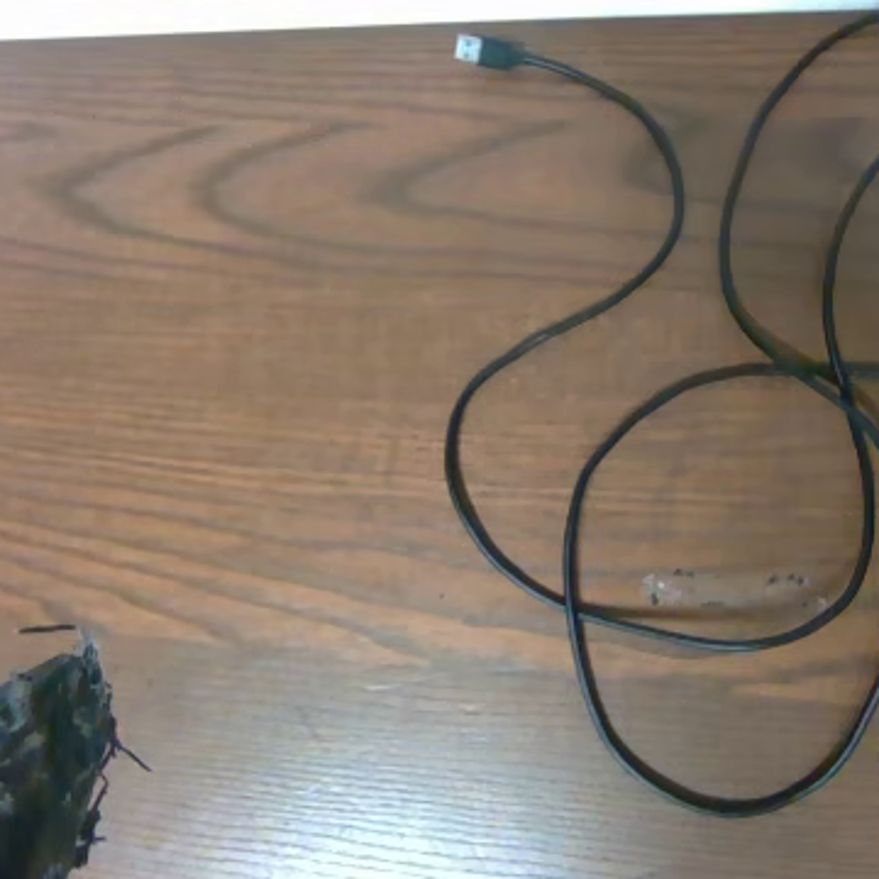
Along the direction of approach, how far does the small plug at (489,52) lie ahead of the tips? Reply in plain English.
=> About 0.401 m.
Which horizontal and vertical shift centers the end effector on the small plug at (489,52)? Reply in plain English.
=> Shift it 0.003 m right and 0.082 m up.
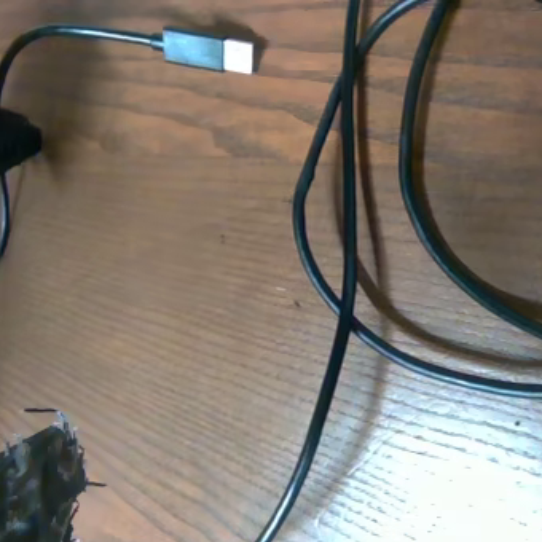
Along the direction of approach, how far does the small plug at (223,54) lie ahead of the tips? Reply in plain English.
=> About 0.178 m.
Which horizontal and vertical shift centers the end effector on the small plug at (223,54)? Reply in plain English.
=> Shift it 0.045 m left and 0.069 m up.
